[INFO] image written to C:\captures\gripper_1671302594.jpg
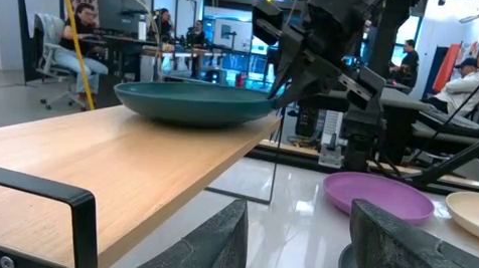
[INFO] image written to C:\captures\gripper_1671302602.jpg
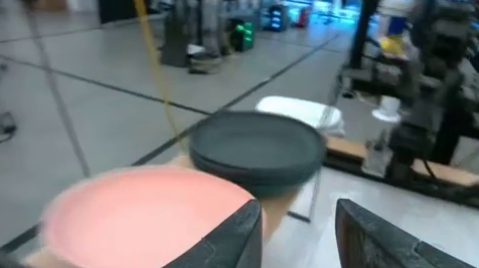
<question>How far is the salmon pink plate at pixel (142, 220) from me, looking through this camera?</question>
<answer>36.8 centimeters</answer>
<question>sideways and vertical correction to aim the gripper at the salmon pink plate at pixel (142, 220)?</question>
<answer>Left by 15.6 centimeters; down by 13.2 centimeters</answer>
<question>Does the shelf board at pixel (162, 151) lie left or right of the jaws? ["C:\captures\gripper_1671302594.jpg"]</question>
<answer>Left</answer>
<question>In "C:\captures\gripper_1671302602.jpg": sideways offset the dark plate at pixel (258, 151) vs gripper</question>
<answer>Left by 3.0 centimeters</answer>
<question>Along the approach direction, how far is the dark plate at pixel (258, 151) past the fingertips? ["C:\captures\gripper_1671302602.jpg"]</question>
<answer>36.1 centimeters</answer>
